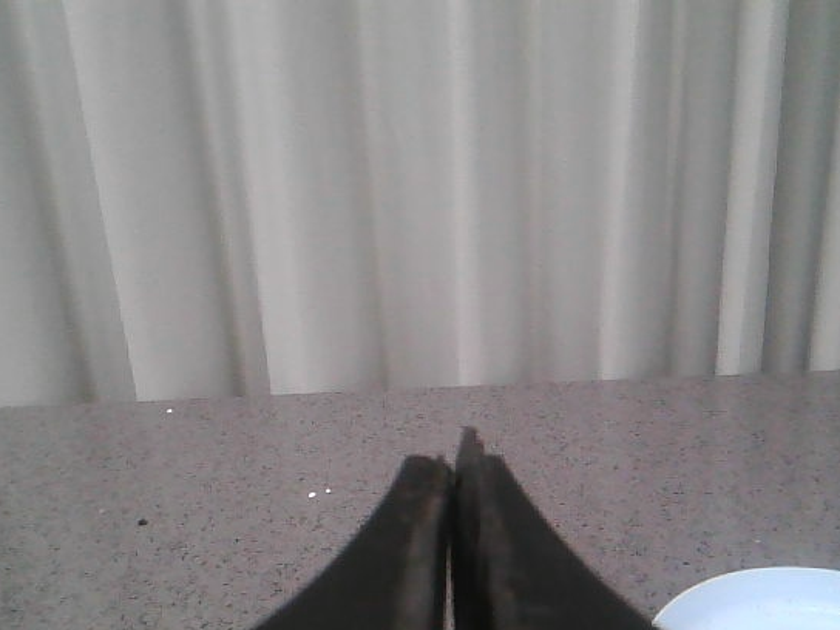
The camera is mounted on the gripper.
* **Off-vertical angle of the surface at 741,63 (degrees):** 2
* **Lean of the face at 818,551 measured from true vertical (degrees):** 90
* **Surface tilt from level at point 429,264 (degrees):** 89
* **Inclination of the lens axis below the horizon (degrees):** 17
